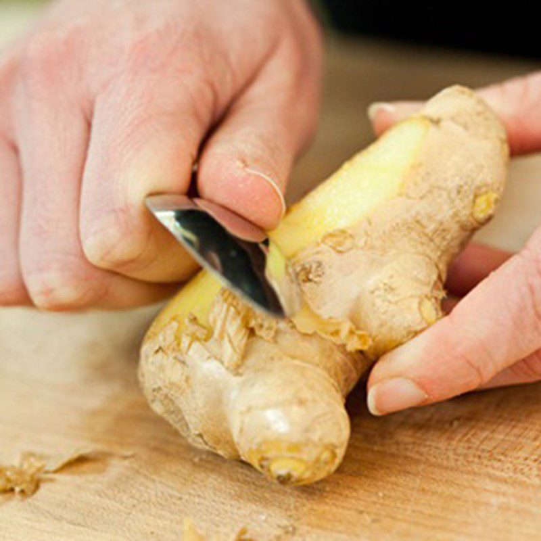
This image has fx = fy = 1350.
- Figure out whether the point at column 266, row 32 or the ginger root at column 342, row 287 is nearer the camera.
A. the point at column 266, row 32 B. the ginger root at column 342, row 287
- B.
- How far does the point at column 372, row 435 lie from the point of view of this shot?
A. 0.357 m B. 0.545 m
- A.
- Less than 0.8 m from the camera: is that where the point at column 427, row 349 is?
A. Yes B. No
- A.
